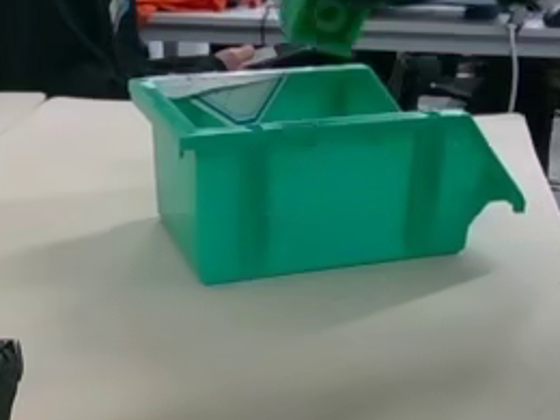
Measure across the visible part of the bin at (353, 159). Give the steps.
Real size: about 16.8 cm
Endpoints: (156, 184), (487, 142)
Apparent size = sqrt((487 - 156)^2 + (184 - 142)^2) = 334 px
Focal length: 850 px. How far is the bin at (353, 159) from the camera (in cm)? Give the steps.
Depth = focal length * real size / apparent size = 850 * 16.8 / 334 = 42.8 cm
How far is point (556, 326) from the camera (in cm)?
37.7
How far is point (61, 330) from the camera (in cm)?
36.3
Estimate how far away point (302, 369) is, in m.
0.34
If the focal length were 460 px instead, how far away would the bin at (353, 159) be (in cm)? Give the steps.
Depth = focal length * real size / apparent size = 460 * 16.8 / 334 = 23.1 cm
